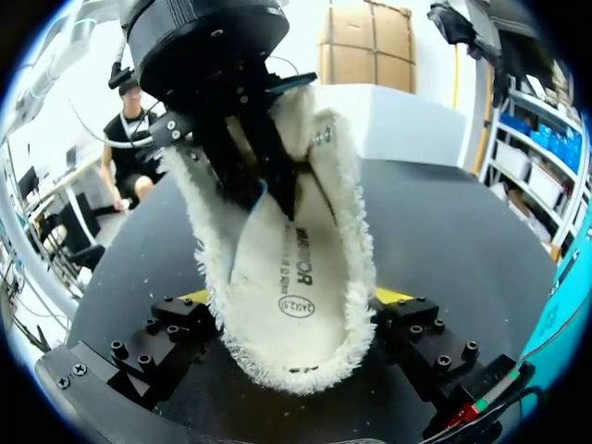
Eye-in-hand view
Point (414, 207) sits 20 centimeters from the camera.
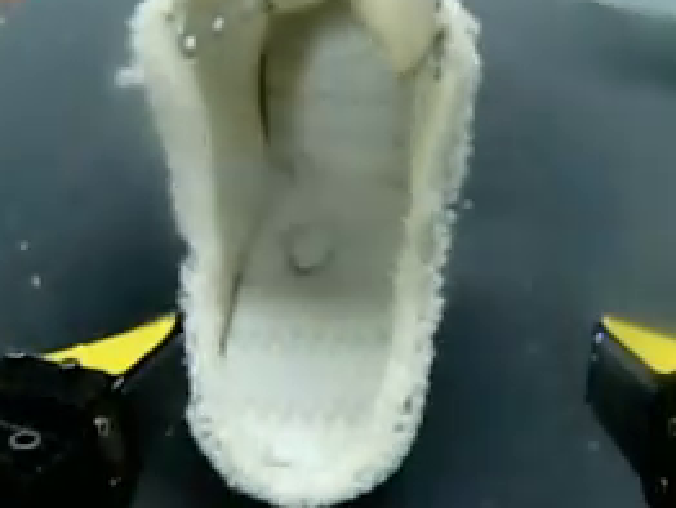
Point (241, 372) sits 18 centimeters from the camera.
